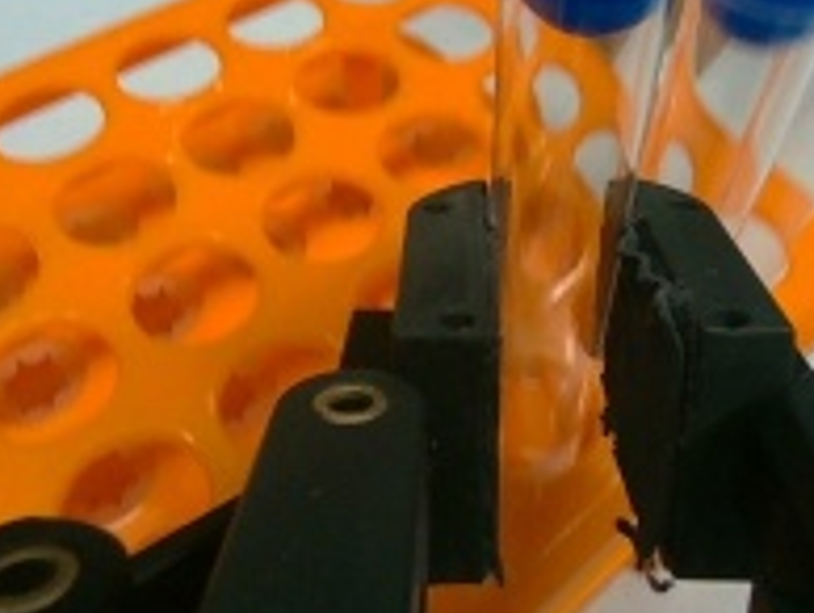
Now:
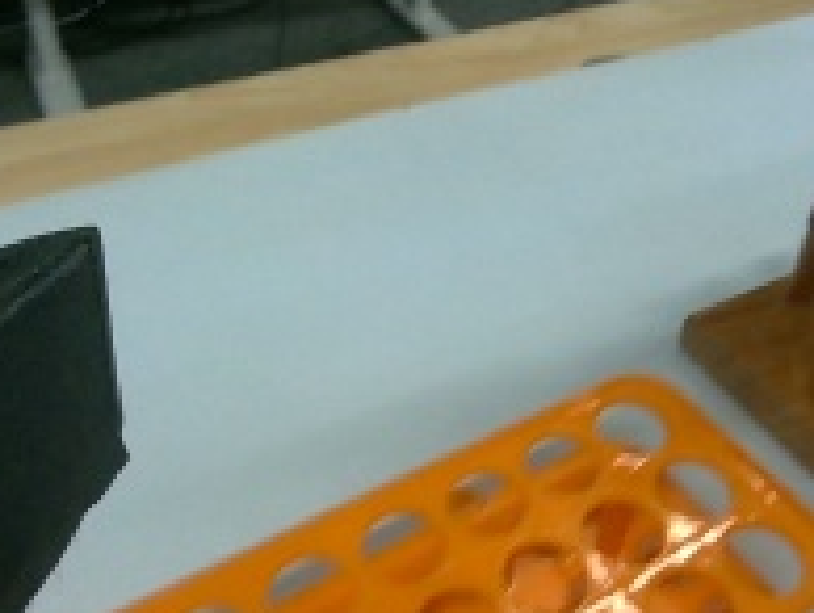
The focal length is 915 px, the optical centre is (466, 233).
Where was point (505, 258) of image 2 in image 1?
out of view
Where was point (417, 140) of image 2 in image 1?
out of view
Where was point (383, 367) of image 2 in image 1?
[108, 2]
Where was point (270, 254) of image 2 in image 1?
out of view
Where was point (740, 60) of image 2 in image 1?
out of view
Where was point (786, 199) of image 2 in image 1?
out of view
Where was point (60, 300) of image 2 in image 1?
on the gripper
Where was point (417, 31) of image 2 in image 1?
out of view
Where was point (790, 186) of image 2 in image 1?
out of view
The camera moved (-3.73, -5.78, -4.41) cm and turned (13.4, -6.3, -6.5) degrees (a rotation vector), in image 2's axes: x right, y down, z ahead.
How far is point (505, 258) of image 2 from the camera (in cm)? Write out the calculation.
In image 1: out of view, so can't triangulate
Depth by eye ~ 36.3 cm
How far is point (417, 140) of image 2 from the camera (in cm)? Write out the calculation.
In image 1: out of view, so can't triangulate
Depth by eye ~ 42.8 cm
